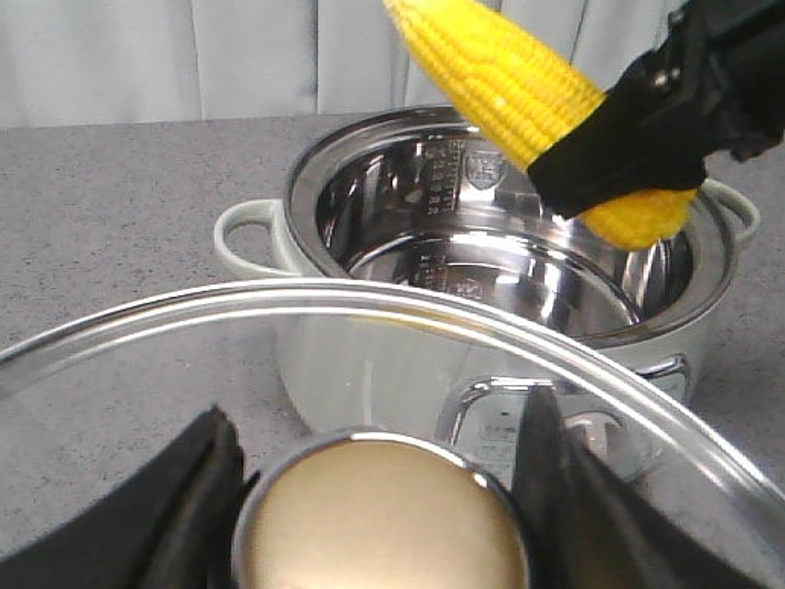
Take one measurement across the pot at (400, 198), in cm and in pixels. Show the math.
Actual size ≈ 22.3 cm
Opposite edges: (289, 177), (722, 297)
Size in the image = √((722 − 289)² + (297 − 177)²) = 449 px
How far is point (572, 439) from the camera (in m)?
0.11
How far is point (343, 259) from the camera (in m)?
0.46
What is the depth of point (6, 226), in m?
0.58
